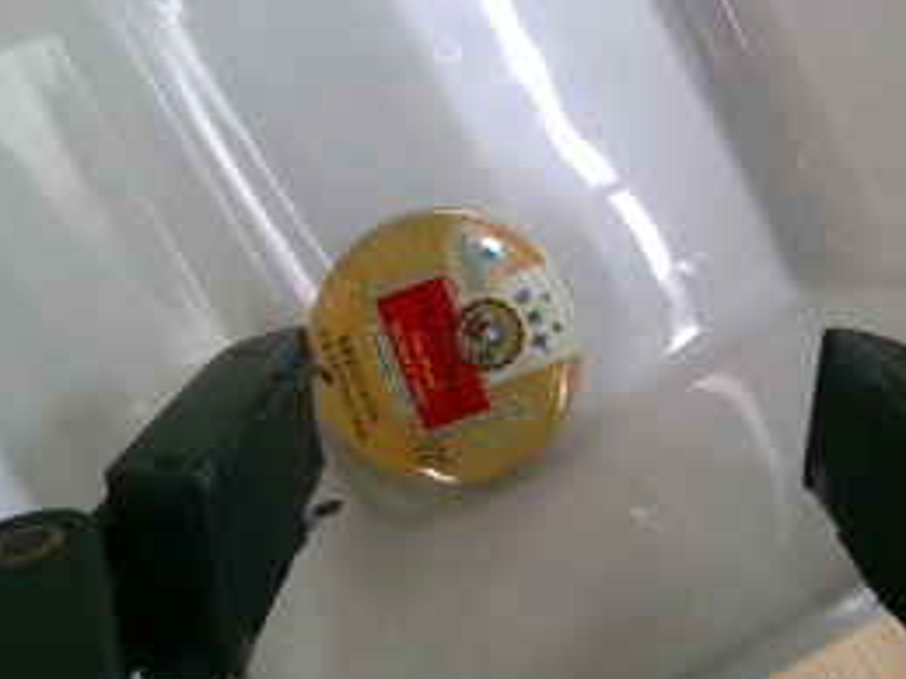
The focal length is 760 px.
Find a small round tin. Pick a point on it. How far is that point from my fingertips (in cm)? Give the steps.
Where the fingertips would meet: at (562, 379), depth ≈ 11.2 cm
Small round tin: at (446, 348), depth ≈ 18.6 cm
Forward = object depth − fingertip depth = 18.6 − 11.2 = 7.4 cm
Right of the fingertips ≈ -2.3 cm
Down from the fingertips ≈ -0.3 cm
Straight-line distance = √(forward² + right² + down²) = √(7.4² + (-2.3)² + (-0.3)²) = 7.8 cm
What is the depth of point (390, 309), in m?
0.185
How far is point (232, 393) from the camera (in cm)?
8.2
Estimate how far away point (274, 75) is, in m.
0.204
